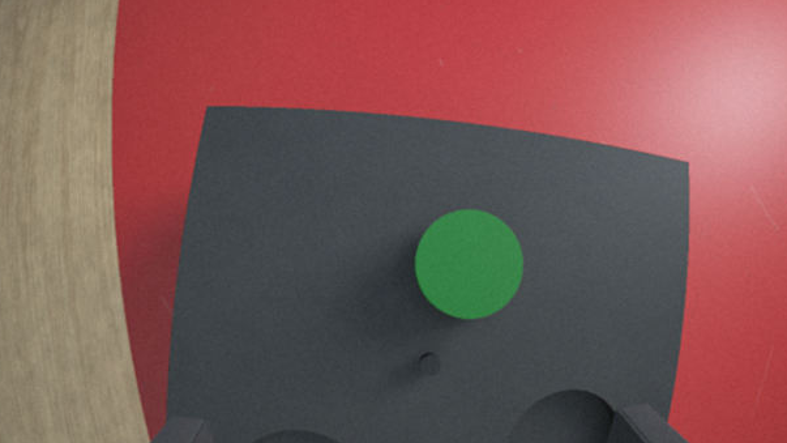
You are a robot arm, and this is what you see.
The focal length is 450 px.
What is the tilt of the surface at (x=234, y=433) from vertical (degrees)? about 90 deg
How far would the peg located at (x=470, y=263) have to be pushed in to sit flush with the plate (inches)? about 0.6 inches
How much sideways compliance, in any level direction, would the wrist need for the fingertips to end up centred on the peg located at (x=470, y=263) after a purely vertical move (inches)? about 1.8 inches
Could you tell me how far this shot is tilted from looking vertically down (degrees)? about 9 deg
